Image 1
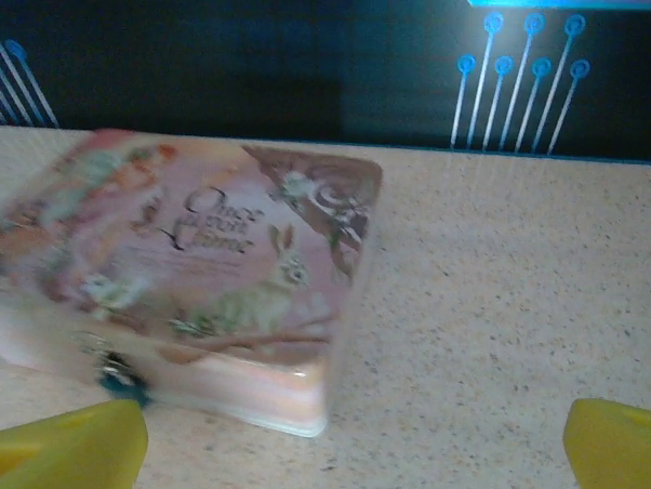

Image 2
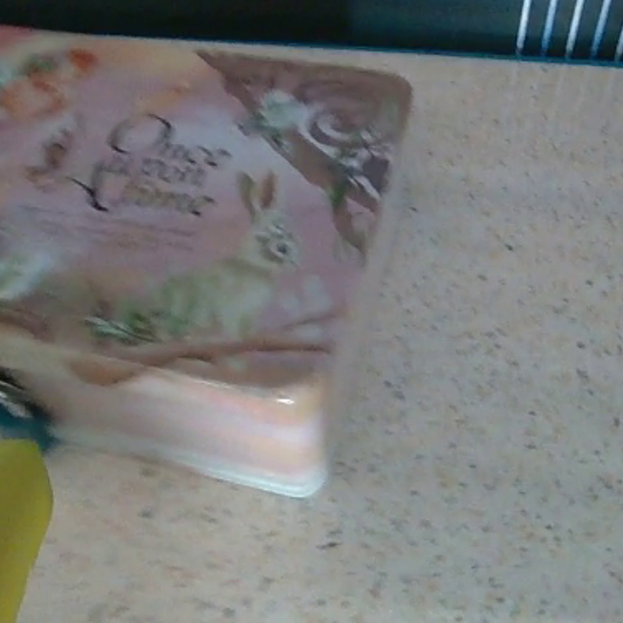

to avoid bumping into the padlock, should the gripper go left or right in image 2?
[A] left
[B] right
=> B
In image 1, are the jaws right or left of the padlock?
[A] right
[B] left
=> A
